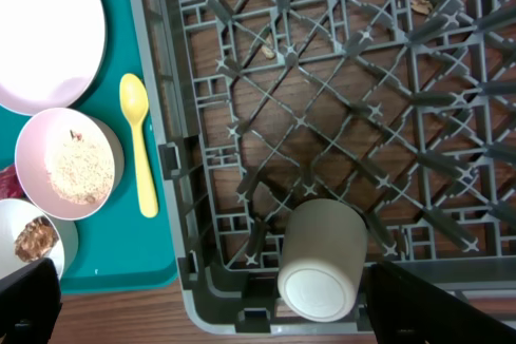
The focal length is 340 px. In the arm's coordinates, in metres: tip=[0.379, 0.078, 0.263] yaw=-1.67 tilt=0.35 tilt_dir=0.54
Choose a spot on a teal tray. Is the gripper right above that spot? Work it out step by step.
Teal tray: at (125, 261)
Where the gripper would land: (267, 149)
Error right in the image ~ -0.167 m
Error up in the image ~ -0.144 m
Image right, in the arm's axes = (cos(yaw), sin(yaw)) = (cos(-1.67), sin(-1.67)) = (-0.099, -0.995)
Image up, in the arm's axes = (-sin(yaw), cos(yaw)) = (0.995, -0.099)
Move = error right * image right + error up * image up = -0.167 * (-0.099, -0.995) + (-0.144) * (0.995, -0.099) = (-0.127, 0.180) m
New position = tip + move = (0.379, 0.078) + (-0.127, 0.180) = (0.252, 0.258) m
Distance to move = sqrt((-0.127)**2 + 0.180**2) = 0.220 m
Lined up (within 0.02 m)? 0.220 >= 0.02, so no
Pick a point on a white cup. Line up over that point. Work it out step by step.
White cup: at (326, 232)
Where the gripper would land: (267, 149)
Error right in the image ~ 0.053 m
Error up in the image ~ -0.055 m
Image right, in the arm's axes = (cos(yaw), sin(yaw)) = (cos(-1.67), sin(-1.67)) = (-0.099, -0.995)
Image up, in the arm's axes = (-sin(yaw), cos(yaw)) = (0.995, -0.099)
Move = error right * image right + error up * image up = 0.053 * (-0.099, -0.995) + (-0.055) * (0.995, -0.099) = (-0.060, -0.047) m
New position = tip + move = (0.379, 0.078) + (-0.060, -0.047) = (0.319, 0.031) m
Distance to move = sqrt((-0.060)**2 + (-0.047)**2) = 0.076 m
Lined up before moving (within 0.02 m)? 0.076 >= 0.02, so no
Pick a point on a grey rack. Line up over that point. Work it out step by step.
Grey rack: at (395, 90)
Where the gripper would land: (267, 149)
Error right in the image ~ 0.114 m
Error up in the image ~ 0.060 m
Image right, in the arm's axes = (cos(yaw), sin(yaw)) = (cos(-1.67), sin(-1.67)) = (-0.099, -0.995)
Image up, in the arm's axes = (-sin(yaw), cos(yaw)) = (0.995, -0.099)
Move = error right * image right + error up * image up = 0.114 * (-0.099, -0.995) + 0.060 * (0.995, -0.099) = (0.048, -0.119) m
New position = tip + move = (0.379, 0.078) + (0.048, -0.119) = (0.427, -0.041) m
Distance to move = sqrt(0.048**2 + (-0.119)**2) = 0.128 m
Lined up before moving (within 0.02 m)? 0.128 >= 0.02, so no
